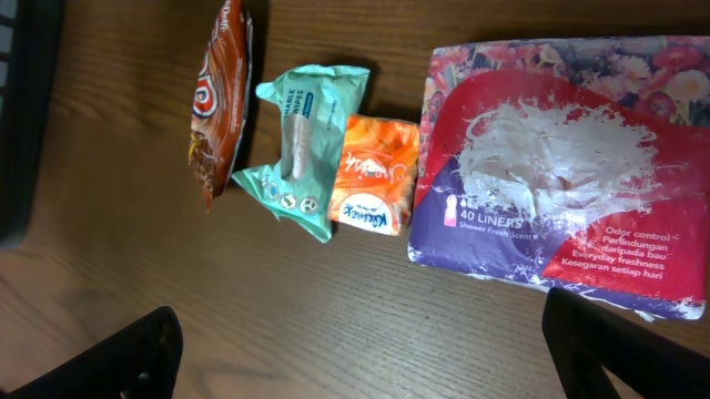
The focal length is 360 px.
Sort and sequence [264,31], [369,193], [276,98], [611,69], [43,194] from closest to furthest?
[611,69] < [369,193] < [276,98] < [264,31] < [43,194]

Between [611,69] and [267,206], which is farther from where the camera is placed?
[267,206]

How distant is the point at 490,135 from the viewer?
171mm

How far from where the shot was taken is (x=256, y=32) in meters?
0.306

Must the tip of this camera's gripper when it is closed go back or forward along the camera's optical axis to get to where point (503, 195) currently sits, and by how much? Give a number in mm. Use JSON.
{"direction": "forward", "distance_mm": 74}

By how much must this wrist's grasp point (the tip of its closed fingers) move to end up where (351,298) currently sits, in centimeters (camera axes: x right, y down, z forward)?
(0.0, 4.1, 17.7)

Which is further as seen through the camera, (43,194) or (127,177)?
(43,194)

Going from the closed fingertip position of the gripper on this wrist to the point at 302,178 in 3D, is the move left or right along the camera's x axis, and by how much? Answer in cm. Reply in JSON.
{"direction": "left", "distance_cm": 3.3}

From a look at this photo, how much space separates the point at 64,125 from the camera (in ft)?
1.373

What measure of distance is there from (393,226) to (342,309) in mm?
90

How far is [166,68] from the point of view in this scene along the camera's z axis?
0.351 metres

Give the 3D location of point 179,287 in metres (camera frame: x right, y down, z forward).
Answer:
(-0.165, 0.086, 0.344)

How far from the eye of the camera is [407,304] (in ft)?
0.834

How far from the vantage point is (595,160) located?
0.157 meters

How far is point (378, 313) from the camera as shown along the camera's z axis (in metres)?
0.263

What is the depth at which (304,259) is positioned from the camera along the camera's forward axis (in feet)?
0.944

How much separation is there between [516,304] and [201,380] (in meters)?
0.286

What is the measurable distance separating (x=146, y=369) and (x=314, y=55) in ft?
0.830

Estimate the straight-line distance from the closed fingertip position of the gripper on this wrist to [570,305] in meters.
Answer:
0.053

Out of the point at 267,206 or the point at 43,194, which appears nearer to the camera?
the point at 267,206

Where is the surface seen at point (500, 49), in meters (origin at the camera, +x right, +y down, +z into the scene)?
(0.075, -0.074, 0.179)

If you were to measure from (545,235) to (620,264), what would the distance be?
0.032m

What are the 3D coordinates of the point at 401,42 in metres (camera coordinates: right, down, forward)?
(0.035, -0.111, 0.256)

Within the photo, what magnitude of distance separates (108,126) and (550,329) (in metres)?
0.446

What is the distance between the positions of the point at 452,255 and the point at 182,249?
0.264m

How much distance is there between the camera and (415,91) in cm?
25.1

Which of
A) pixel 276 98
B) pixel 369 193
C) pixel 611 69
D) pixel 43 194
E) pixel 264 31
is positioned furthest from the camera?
pixel 43 194
